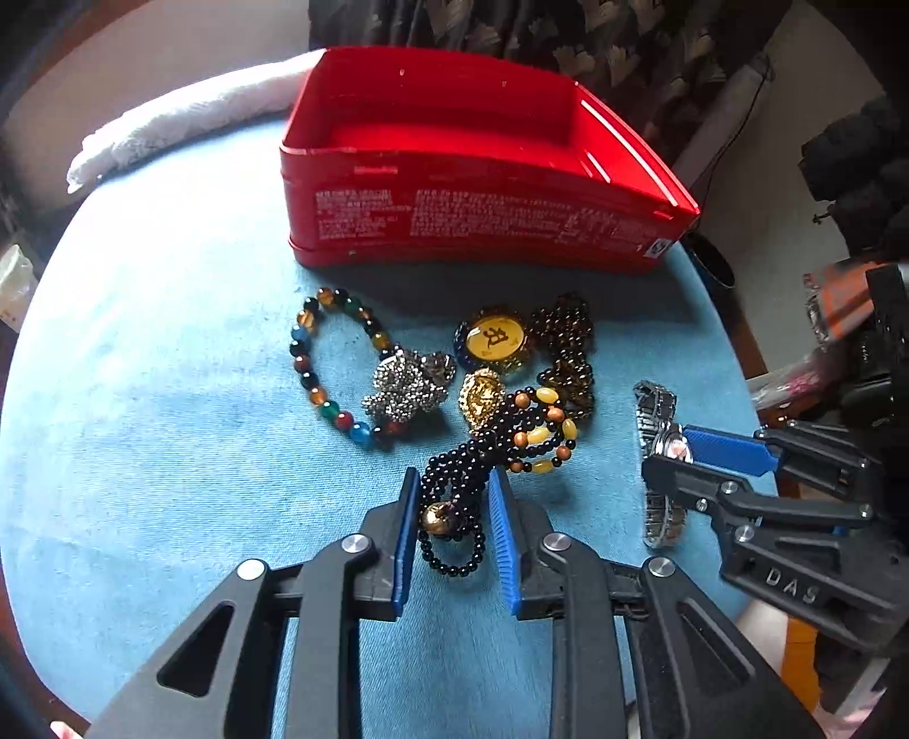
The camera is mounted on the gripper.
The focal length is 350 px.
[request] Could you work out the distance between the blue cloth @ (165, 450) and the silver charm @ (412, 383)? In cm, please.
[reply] Approximately 11.7 cm.
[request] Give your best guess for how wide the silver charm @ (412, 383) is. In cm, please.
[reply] Maybe 2.9 cm.
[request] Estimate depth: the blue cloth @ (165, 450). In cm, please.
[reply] That's 11.3 cm.
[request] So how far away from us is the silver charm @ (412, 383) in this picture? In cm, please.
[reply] Around 13.5 cm.
